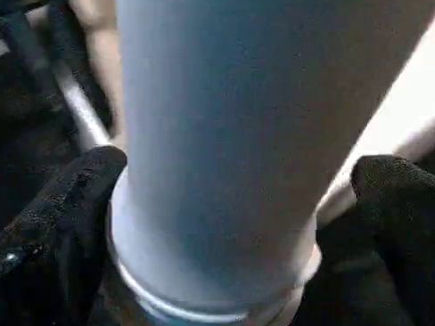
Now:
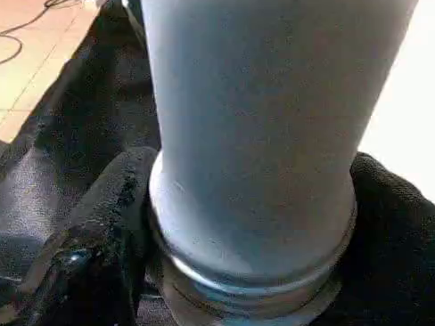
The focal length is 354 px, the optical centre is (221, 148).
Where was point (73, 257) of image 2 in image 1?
on the gripper
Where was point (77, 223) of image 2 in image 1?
on the gripper
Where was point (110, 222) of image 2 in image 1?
on the gripper
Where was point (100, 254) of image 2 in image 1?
on the gripper
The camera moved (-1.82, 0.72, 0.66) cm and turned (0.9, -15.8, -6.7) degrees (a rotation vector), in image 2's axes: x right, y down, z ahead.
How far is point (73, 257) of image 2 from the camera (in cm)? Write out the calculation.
Match in image 1: it moves with the camera, so can't triangulate
Depth ≈ 6.0 cm
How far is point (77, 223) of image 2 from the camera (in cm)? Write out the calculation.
Match in image 1: it moves with the camera, so can't triangulate
Depth ≈ 6.8 cm
